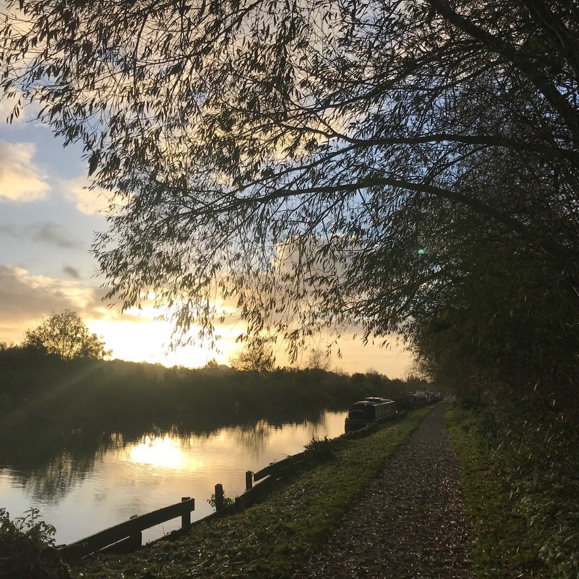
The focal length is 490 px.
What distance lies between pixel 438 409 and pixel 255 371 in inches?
1933

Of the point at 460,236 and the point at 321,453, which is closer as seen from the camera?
the point at 460,236

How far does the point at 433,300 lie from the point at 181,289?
11.4 ft

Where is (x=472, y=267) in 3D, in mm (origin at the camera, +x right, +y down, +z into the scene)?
(1986, -239, 5270)

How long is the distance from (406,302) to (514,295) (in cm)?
143

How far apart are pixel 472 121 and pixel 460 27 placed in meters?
1.03

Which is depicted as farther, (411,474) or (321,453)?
(321,453)

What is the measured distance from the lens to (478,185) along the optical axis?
5.57 metres

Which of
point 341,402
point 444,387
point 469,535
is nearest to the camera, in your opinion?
point 469,535

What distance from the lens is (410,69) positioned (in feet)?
18.0

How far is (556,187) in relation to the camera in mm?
4328

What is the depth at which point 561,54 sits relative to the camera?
4074mm

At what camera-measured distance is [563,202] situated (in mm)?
4461

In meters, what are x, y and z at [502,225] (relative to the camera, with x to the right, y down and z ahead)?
(2.28, -0.69, 5.20)

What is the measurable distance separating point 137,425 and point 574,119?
40.7 meters

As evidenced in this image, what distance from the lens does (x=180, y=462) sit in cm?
2333

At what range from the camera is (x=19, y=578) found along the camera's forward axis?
20.0ft

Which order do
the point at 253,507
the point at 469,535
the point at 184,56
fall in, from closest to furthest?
the point at 184,56 < the point at 469,535 < the point at 253,507

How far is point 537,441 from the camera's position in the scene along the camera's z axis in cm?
669

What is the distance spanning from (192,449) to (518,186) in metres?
26.0

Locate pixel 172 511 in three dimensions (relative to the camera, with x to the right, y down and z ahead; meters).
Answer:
(-2.46, 4.69, 10.26)

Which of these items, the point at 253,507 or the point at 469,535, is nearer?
the point at 469,535

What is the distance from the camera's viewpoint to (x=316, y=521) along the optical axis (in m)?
8.69
